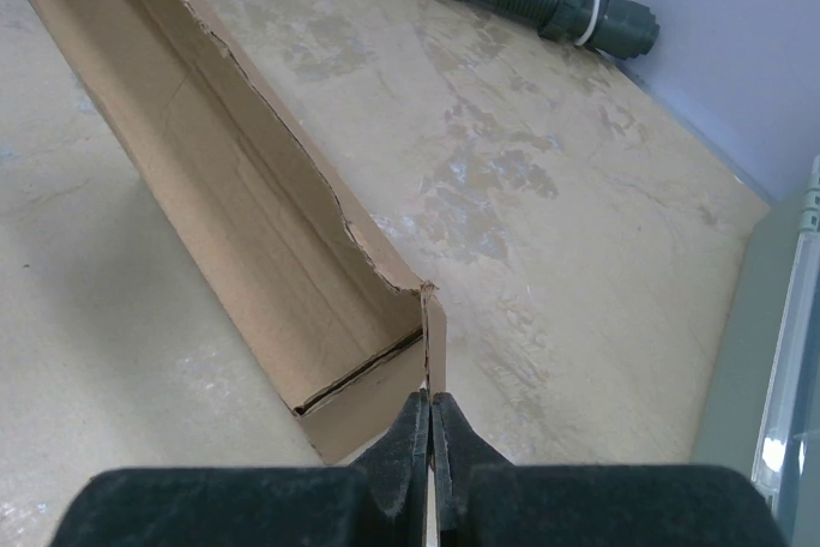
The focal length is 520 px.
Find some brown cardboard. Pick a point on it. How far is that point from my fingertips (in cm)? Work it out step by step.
Where the fingertips would meet: pixel (432, 387), depth ~ 14.8 cm
Brown cardboard: pixel (335, 312), depth ~ 17.4 cm
Forward = object depth - fingertip depth = 17.4 - 14.8 = 2.6 cm
Right of the fingertips ~ -3.3 cm
Down from the fingertips ~ -2.0 cm
Straight-line distance = sqrt(forward**2 + right**2 + down**2) = sqrt(2.6**2 + (-3.3)**2 + (-2.0)**2) = 4.7 cm
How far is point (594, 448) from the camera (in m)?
0.367
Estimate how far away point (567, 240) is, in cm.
43.9
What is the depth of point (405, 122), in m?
0.459
